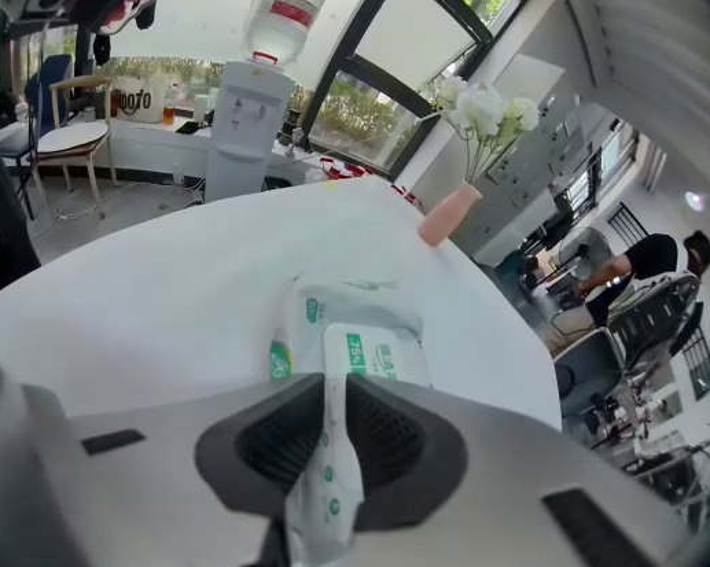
I'd like to know which is nearer the camera: the lid at <379, 360> or pixel <294, 328>.
=> pixel <294, 328>
i need the depth for pixel <186, 194>
[mm] Don't use digits.
=> nine hundred seventy-five millimetres
Straight-line distance, the lid at <379, 360> to pixel <294, 328>? [mm] Don't use digits.
=> sixty-six millimetres
depth of pixel <445, 308>
[mm] Don't use digits.
=> three hundred three millimetres
How far apart, point to point, are pixel <305, 287> and pixel <445, 308>? [mm] Don't use digits.
=> two hundred thirty-six millimetres
Does pixel <305, 287> or pixel <316, 175> sit farther from the camera?
=> pixel <316, 175>
So how far is pixel <344, 184> from pixel <316, 175>? [mm] Don't use digits.
=> eight hundred thirty-five millimetres
What depth does the camera see pixel <302, 89> at? [mm] Don't use digits.
=> nine hundred eighty-nine millimetres
